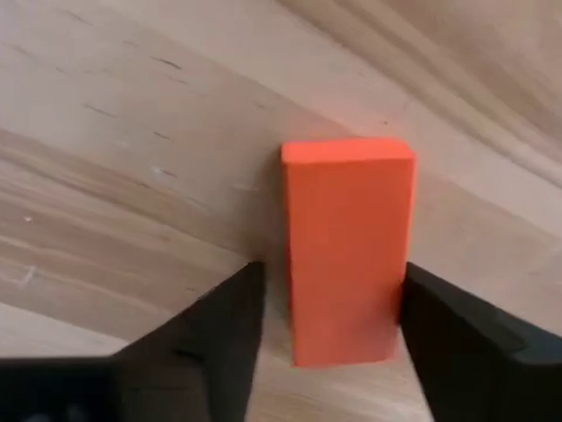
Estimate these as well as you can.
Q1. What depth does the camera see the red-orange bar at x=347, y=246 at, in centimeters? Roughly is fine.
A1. Its depth is about 9 centimeters.

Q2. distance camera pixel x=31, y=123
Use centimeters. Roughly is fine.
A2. 9 centimeters from the camera.

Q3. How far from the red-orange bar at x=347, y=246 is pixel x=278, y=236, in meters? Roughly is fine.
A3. They're about 0.02 meters apart.

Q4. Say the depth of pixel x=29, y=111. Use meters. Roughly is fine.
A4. Close to 0.09 meters.

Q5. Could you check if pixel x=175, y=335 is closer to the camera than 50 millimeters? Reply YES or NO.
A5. NO.

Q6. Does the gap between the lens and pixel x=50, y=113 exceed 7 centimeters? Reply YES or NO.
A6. YES.

